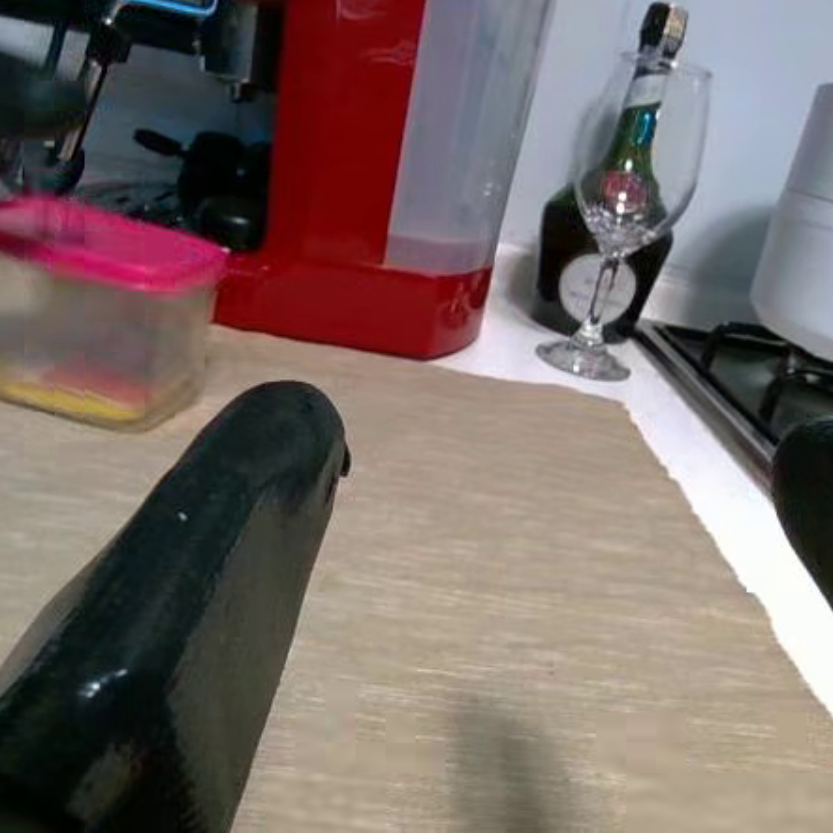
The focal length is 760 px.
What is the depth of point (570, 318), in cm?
58.0
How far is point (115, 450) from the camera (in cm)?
27.6
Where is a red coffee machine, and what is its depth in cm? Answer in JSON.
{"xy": [412, 32], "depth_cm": 39.1}
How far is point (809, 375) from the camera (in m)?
0.52
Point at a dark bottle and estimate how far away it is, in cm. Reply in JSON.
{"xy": [570, 260], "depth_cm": 56.8}
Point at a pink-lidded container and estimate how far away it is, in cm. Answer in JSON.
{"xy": [78, 307], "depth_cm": 28.4}
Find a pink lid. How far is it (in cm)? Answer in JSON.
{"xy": [74, 239], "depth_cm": 28.7}
